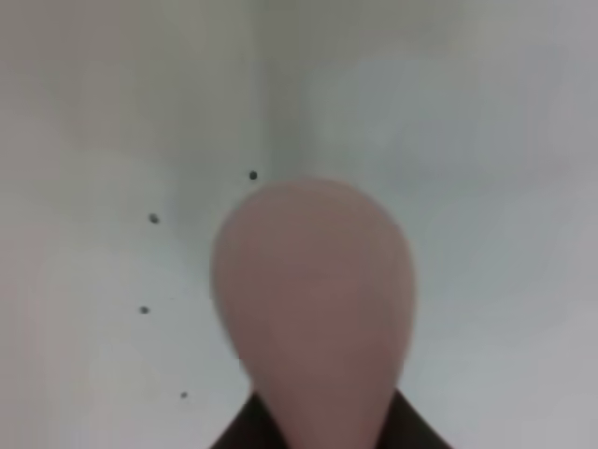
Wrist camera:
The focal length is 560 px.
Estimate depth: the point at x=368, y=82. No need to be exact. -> Looks like 6 inches.
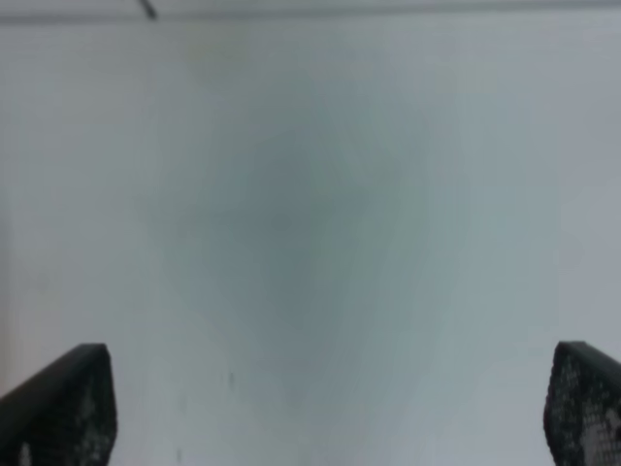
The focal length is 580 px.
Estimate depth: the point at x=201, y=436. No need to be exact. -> Looks like 14 inches.
